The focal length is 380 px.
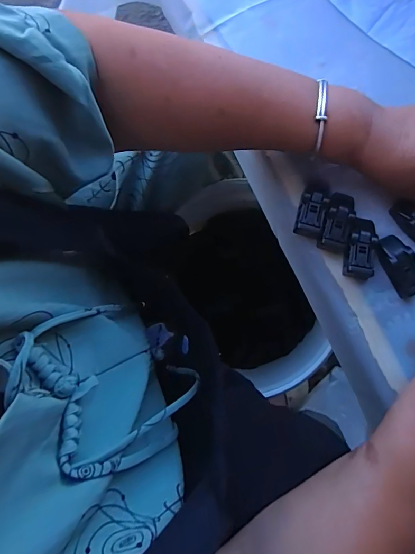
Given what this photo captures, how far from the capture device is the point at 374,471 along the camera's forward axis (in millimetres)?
259

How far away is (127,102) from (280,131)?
0.348ft

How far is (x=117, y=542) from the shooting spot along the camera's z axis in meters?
0.239

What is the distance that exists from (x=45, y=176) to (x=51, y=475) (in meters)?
0.158

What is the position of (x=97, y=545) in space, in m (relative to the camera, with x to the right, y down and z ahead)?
(-0.049, 0.130, 0.236)

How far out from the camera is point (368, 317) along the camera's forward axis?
0.300 meters

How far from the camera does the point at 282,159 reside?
1.039 feet

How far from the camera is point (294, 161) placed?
1.032 feet

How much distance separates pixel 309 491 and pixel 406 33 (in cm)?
40.4

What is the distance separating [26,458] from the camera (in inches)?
8.65

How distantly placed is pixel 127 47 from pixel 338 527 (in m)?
0.332

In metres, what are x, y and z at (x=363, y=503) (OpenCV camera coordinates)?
(0.105, 0.139, 0.257)

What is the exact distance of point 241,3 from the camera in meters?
0.324

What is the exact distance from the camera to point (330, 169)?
1.018 feet

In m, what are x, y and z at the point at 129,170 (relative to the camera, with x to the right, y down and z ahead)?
(-0.077, -0.123, 0.419)

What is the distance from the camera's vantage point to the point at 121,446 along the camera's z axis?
256 mm

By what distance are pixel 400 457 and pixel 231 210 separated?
1.578ft

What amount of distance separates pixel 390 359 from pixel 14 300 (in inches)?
10.27
